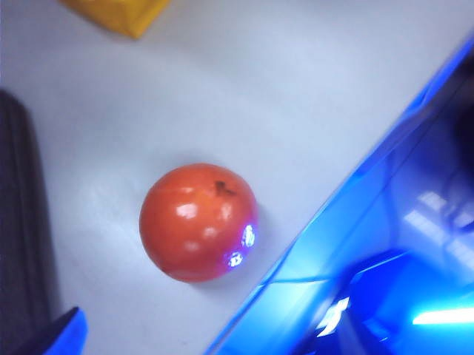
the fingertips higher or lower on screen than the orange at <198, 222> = lower
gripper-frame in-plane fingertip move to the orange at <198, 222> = left by 0.7 inches, down by 1.3 inches
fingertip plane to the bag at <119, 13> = 10.2 inches
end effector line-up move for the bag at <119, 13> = left by 3.9 inches, up by 2.5 inches
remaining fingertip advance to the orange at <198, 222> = 3.5 inches
